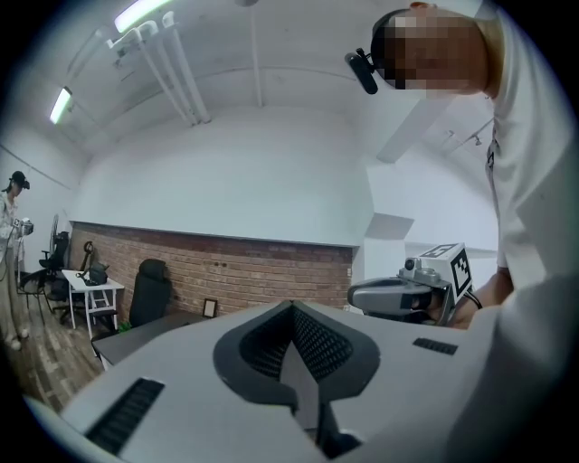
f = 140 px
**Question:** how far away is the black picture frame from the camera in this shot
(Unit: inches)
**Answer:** 38.1 inches.

